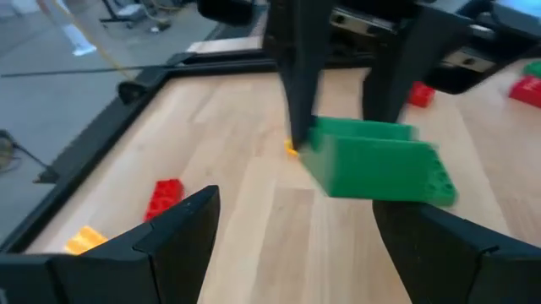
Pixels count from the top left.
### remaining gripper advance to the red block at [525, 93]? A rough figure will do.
I'd say 281 millimetres.

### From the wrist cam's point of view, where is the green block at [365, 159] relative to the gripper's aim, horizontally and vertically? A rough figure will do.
19 millimetres to the right and 25 millimetres up.

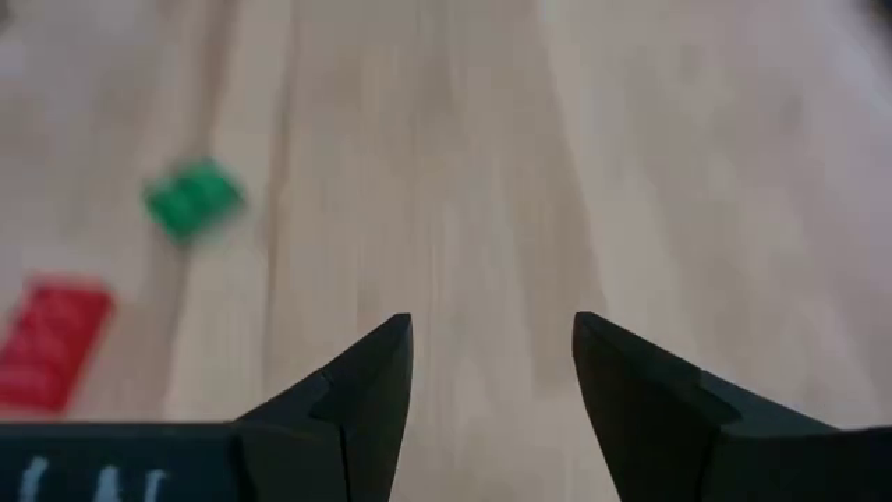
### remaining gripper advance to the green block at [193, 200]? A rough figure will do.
I'd say 140 millimetres.

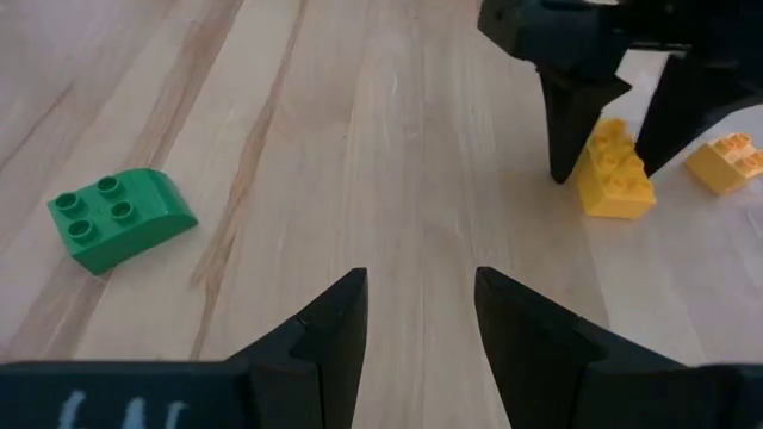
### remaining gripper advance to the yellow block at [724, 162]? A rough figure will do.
I'd say 126 millimetres.

